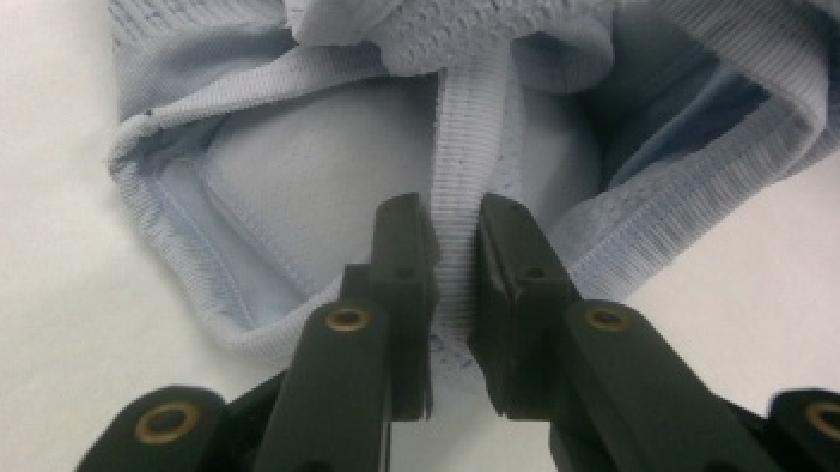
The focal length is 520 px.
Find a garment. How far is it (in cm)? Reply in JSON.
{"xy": [343, 104], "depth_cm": 14.4}
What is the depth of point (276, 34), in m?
0.155
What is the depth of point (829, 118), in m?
0.095
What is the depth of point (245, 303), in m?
0.122
